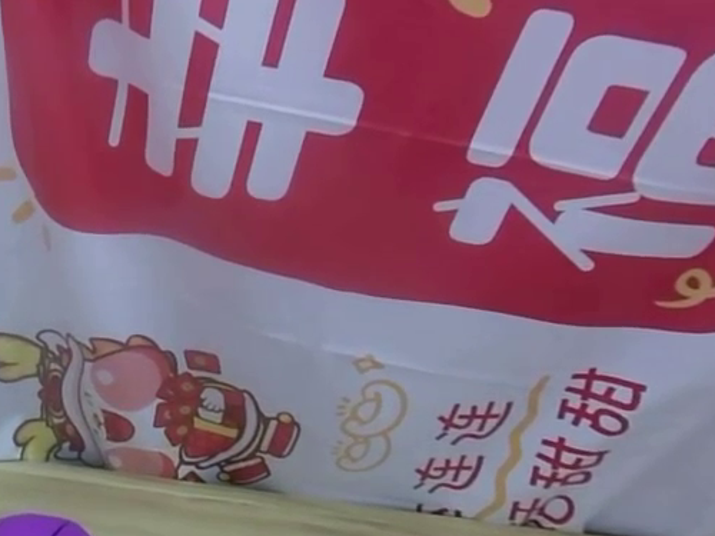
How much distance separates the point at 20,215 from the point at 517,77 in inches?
16.54

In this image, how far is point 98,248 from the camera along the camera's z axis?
58.2 centimetres

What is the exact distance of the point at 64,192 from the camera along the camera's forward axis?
552 millimetres

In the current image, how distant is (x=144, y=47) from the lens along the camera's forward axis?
0.492 meters

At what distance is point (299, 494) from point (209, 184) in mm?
420

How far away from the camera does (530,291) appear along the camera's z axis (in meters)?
0.638

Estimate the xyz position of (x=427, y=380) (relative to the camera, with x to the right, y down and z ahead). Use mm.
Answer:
(59, 116, 667)

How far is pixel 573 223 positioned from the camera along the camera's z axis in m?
0.586

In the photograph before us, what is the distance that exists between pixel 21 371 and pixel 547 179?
1.733 feet

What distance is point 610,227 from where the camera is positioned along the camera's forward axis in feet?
1.943

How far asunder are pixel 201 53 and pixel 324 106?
0.098m

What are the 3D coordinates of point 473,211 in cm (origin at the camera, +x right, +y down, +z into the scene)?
(8.4, -4.8, 57.8)

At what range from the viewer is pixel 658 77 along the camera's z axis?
21.15 inches

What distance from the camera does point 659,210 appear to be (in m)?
0.595

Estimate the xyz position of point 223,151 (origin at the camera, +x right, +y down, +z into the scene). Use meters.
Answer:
(-0.103, -0.100, 0.526)

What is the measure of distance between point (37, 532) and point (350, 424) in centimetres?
31.6

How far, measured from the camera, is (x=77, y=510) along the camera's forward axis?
65.7 cm
